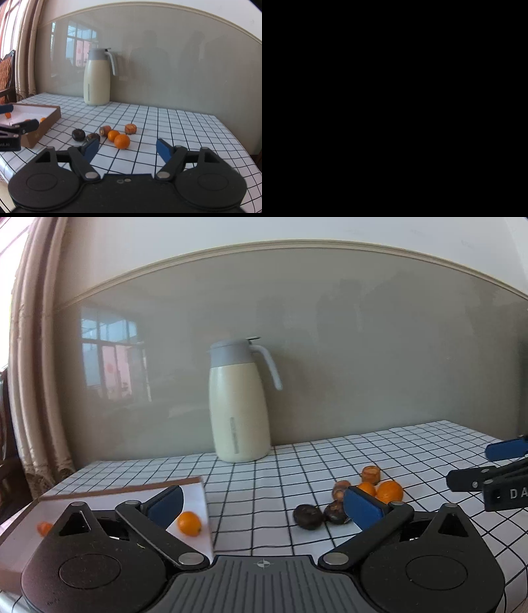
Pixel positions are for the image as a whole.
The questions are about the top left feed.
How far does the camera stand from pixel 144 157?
0.273 m

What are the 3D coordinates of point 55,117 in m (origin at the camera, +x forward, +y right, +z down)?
(0.381, -0.258, 0.020)

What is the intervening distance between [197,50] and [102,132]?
1.844 feet

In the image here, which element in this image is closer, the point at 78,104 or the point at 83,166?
the point at 83,166

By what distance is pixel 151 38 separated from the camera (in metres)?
0.510

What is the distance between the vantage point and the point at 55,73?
0.690 meters

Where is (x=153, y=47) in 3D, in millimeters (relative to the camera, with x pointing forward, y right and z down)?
(521, 125, -309)

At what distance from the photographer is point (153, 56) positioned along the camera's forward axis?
1.760 ft

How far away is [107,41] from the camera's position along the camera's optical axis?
0.559m

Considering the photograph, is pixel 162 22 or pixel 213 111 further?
pixel 213 111

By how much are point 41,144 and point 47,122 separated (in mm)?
89

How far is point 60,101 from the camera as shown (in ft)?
1.948

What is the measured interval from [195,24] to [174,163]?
0.665 meters

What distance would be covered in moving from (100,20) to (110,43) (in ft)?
0.526

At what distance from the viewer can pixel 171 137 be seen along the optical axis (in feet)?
1.171

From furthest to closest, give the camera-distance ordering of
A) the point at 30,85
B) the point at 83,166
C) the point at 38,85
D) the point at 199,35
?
the point at 38,85
the point at 30,85
the point at 199,35
the point at 83,166

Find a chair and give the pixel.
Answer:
(6, 75)

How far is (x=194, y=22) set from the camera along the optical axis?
16.63 inches
